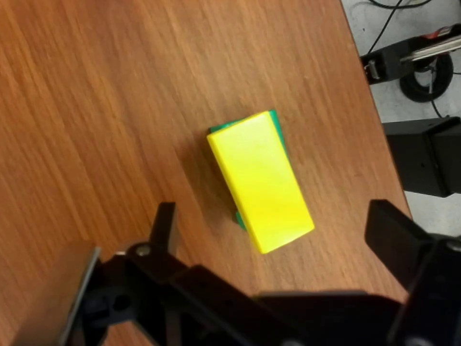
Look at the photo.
**From this photo, how wide is the yellow block located at (246, 145)? [inches] Leave out the unit.**
1.1

**Please, the length of the yellow block located at (246, 145)? [inches] Leave out the unit.**
2.3

**What's the depth of the yellow block located at (246, 145) in this frame? [inches] Leave out the unit.**
6.0

